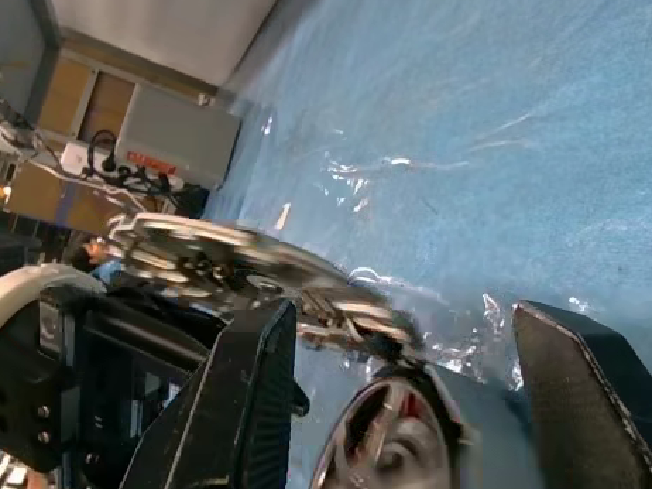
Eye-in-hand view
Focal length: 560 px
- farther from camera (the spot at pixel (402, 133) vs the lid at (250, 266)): The spot at pixel (402, 133)
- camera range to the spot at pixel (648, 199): 14cm
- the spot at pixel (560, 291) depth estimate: 16cm
